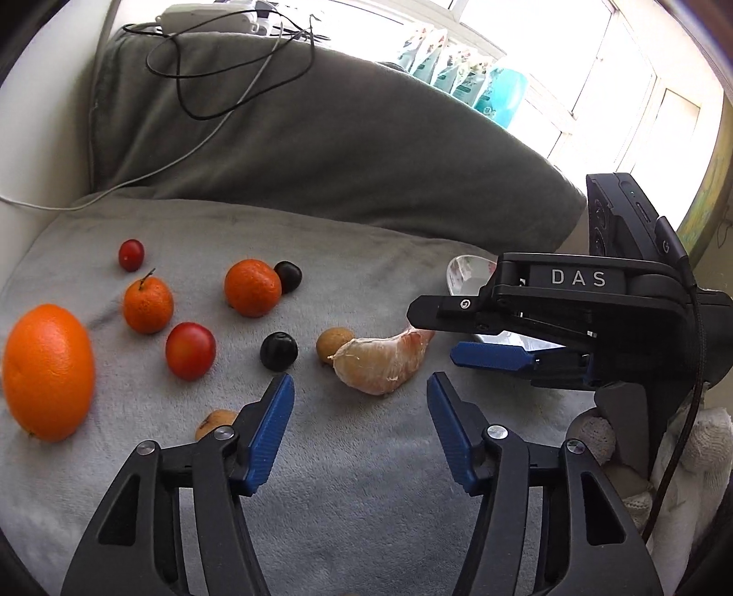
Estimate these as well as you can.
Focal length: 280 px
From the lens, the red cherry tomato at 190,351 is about 5.2 inches away.
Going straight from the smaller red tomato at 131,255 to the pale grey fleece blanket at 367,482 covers 9.0 inches.
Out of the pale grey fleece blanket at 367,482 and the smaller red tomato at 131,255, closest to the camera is the pale grey fleece blanket.
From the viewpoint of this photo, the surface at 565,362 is 5.6 inches away.
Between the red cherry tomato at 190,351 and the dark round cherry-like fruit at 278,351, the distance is 2.1 inches.
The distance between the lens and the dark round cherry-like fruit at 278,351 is 6.4 inches.
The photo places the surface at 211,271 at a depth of 7.9 inches.
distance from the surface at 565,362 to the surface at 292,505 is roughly 7.1 inches
